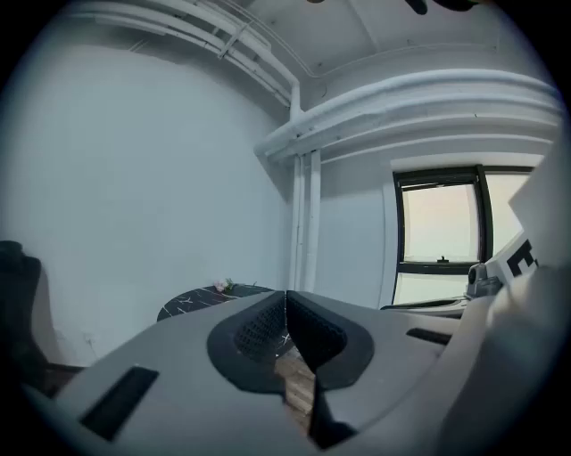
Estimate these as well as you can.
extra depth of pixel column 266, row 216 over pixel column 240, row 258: 9.8 in
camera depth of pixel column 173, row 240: 31.5 in
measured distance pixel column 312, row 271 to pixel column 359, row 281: 17.8 in
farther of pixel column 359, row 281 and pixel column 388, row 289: Pixel column 359, row 281
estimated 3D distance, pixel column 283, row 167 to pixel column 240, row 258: 49.2 in
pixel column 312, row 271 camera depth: 45.8 in
